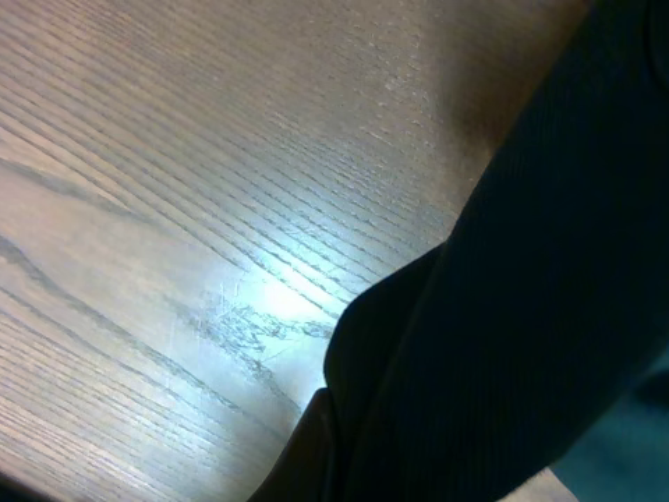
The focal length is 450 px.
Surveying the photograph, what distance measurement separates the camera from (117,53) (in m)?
0.231

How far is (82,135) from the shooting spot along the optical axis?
243 mm

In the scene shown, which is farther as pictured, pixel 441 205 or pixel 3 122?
pixel 3 122

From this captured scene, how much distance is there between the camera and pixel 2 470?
11.73 inches

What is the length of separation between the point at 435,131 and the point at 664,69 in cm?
9.3

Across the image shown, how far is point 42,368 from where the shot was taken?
277mm

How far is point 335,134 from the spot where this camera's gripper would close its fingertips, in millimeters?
157

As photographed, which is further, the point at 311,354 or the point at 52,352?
the point at 52,352

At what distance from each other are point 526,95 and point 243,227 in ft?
0.503

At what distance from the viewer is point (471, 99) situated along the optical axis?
0.689 ft

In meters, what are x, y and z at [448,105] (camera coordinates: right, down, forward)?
(0.054, -0.069, 0.212)

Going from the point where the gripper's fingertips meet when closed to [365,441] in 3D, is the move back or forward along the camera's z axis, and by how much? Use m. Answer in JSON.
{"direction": "back", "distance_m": 0.022}

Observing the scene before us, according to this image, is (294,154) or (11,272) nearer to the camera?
(294,154)

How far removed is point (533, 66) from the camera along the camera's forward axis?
0.203 metres

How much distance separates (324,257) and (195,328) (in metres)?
0.084

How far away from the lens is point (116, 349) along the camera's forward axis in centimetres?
26.7

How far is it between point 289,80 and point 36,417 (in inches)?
9.99

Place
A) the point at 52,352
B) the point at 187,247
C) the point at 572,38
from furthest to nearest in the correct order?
the point at 52,352
the point at 187,247
the point at 572,38

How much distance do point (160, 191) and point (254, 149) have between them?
0.056 m

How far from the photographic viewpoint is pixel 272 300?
246 mm

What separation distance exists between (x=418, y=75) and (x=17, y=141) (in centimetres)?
21.4

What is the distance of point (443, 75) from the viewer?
210 mm

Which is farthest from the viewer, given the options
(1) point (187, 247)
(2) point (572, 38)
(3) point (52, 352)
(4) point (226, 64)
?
(3) point (52, 352)

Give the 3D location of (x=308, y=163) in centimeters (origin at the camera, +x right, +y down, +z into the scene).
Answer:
(-1.3, -4.4, 22.8)

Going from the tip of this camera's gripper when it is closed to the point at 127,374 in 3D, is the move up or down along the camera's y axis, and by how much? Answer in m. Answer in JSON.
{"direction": "down", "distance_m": 0.038}

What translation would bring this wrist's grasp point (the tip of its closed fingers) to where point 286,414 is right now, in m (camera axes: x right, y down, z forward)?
(-0.031, 0.060, 0.164)

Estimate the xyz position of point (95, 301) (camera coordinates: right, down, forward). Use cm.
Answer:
(-13.5, 2.9, 26.2)
